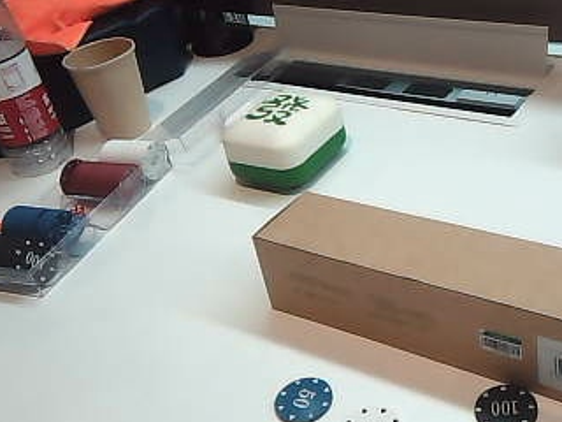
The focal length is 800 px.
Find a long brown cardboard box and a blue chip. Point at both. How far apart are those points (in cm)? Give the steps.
Long brown cardboard box: at (475, 305), depth ≈ 48.5 cm
Blue chip: at (306, 401), depth ≈ 52.1 cm
Difference across the image ≈ 12.5 cm
Depth difference = 52.1 - 48.5 = 3.6 cm
Distance = sqrt(difference across the image^2 + depth difference^2) = sqrt(12.5^2 + 3.6^2) = 13.0 cm
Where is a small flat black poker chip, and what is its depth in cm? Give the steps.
Pixel: (506, 410)
Edge pixels: (475, 409), (538, 409)
Apparent span = 538 - 475 = 63 px
True span ≈ 3.8 cm
Depth = focal length * true span / apparent span = 800 * 3.8 / 63 = 48.3 cm
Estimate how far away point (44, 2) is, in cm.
94.0
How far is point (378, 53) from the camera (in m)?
0.94
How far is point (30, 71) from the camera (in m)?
0.80
